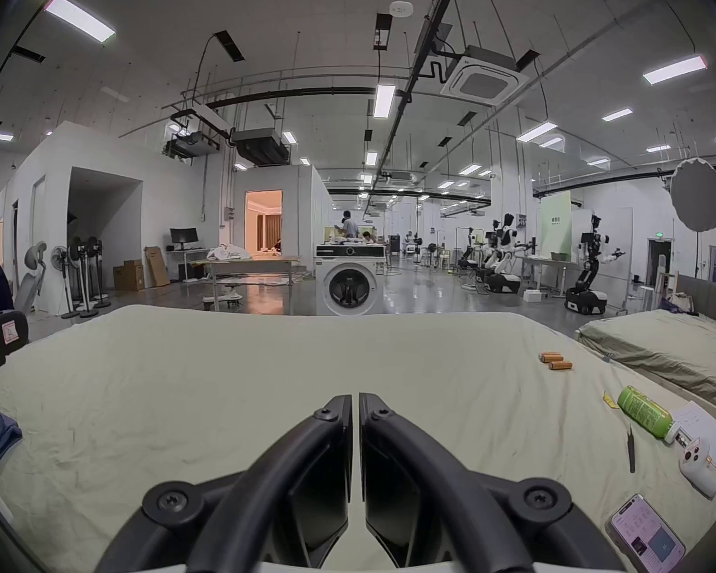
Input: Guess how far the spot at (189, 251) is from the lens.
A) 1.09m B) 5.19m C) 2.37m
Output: B
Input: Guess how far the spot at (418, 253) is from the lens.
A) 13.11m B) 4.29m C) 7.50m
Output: C
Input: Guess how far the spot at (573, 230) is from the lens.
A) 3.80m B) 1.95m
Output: A
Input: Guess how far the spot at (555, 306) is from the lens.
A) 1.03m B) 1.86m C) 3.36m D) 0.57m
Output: C
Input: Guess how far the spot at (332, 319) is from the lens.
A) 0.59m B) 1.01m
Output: B
